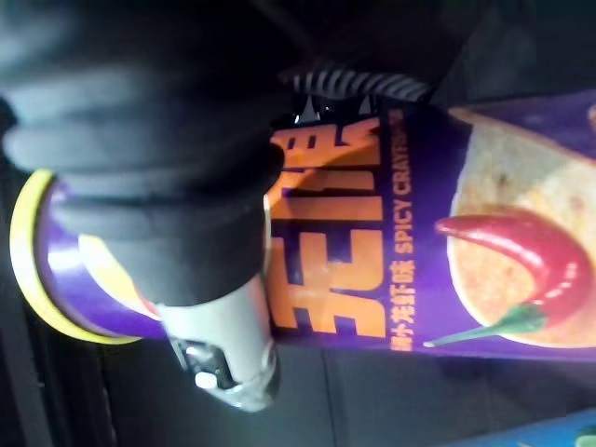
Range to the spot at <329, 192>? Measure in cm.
I'd estimate 7.8 cm.
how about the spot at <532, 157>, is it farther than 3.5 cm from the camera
yes
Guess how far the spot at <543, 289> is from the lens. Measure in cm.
Approximately 6.7 cm.
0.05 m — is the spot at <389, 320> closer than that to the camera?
no
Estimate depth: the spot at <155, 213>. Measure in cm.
Maybe 5.1 cm.
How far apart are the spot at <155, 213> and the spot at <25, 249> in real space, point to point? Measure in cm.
Somewhere around 7.8 cm.
